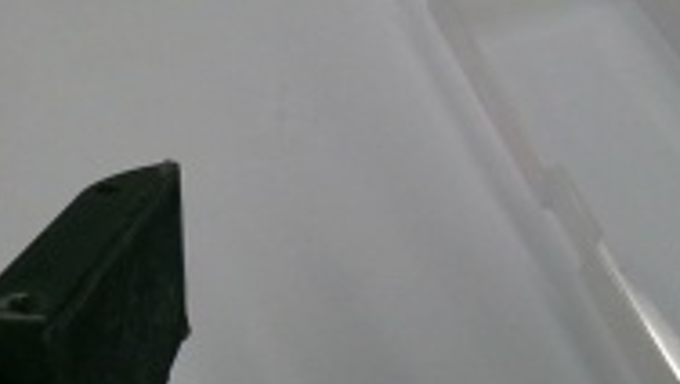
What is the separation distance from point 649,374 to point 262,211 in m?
0.11

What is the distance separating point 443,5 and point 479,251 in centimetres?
8.8

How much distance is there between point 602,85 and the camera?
248 mm

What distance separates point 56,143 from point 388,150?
10.5cm

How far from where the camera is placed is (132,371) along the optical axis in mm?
83

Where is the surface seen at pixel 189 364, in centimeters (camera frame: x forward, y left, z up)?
(20.9, 3.9, -4.5)

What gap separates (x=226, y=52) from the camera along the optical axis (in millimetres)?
265

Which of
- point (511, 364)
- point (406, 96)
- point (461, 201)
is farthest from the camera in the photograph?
point (406, 96)

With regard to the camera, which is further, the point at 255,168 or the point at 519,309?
the point at 255,168

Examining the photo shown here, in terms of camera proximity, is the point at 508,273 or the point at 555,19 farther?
the point at 555,19

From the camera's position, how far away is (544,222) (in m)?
0.22

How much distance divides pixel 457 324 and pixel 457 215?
1.31 inches

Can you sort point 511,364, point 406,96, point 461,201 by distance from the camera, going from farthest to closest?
point 406,96 > point 461,201 > point 511,364

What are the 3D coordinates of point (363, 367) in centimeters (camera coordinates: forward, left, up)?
(20.5, -0.6, -4.5)

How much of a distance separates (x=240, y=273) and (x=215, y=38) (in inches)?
3.56

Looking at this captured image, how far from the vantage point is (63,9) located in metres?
0.28

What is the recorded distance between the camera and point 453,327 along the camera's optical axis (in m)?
0.21

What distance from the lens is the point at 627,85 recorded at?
248mm

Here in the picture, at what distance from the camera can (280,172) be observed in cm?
23.8

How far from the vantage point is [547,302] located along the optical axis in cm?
21.1

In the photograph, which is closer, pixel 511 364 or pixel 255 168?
pixel 511 364

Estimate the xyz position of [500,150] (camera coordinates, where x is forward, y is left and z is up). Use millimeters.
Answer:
(238, -49, 13)

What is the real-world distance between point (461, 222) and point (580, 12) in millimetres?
94
